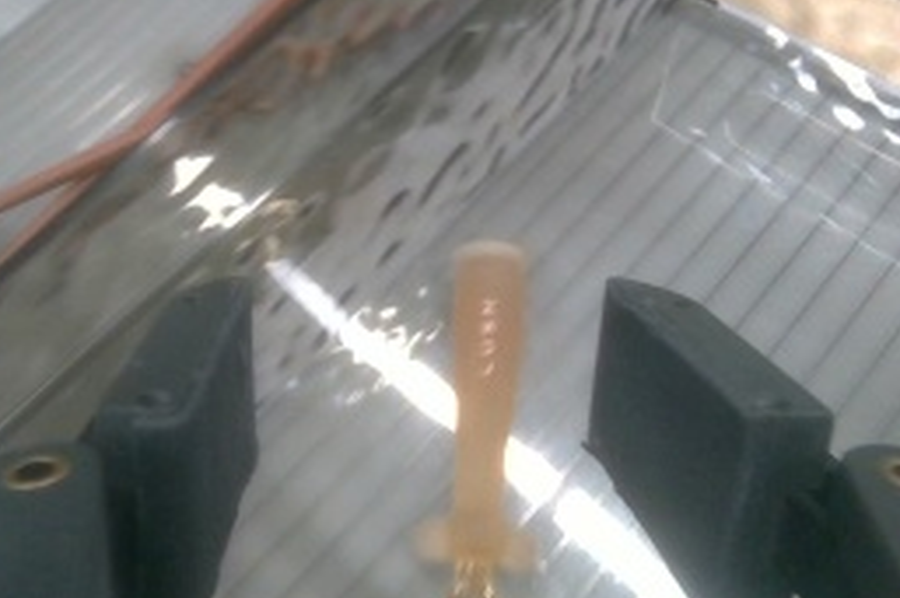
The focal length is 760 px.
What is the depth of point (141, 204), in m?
0.162
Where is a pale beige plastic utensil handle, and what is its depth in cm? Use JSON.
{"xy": [488, 326], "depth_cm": 19.0}
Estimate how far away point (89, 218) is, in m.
0.154
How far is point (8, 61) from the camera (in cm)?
27.6
